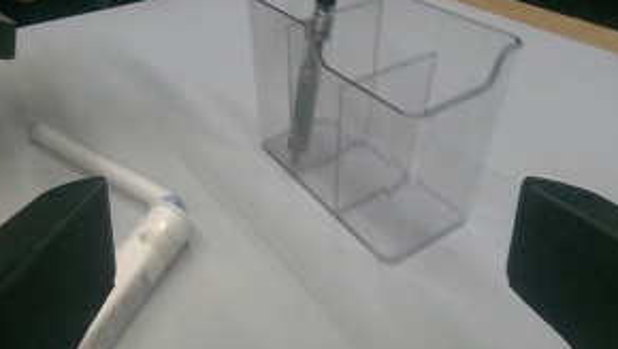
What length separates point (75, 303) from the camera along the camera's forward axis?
7.2cm

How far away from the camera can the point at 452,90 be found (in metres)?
0.23

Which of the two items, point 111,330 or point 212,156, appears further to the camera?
point 212,156

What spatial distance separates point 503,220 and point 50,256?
9.56 inches

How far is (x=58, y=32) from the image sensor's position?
457mm

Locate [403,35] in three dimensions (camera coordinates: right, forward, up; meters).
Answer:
(0.049, 0.246, 0.073)

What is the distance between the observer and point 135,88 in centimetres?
37.1

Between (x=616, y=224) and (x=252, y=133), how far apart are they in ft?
0.86

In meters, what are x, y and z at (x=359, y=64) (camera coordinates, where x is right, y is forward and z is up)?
(0.027, 0.264, 0.062)

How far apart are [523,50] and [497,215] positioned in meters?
0.22

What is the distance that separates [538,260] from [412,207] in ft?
0.41

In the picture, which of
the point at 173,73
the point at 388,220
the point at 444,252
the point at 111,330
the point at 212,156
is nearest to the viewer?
the point at 111,330

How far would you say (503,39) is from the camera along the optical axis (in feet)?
0.66

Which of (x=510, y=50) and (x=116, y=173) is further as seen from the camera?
(x=116, y=173)

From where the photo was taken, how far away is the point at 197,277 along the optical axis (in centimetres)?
22.5

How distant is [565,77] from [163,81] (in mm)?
324

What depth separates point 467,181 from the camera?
0.767ft

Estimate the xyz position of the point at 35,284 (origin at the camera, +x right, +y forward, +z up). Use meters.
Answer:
(-0.038, 0.061, -0.015)

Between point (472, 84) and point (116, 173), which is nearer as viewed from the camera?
point (472, 84)

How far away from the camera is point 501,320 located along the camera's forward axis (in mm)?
213

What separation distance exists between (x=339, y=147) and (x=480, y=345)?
105mm

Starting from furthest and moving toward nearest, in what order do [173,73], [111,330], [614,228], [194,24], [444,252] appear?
[194,24], [173,73], [444,252], [111,330], [614,228]

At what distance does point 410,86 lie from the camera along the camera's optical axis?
0.23 meters
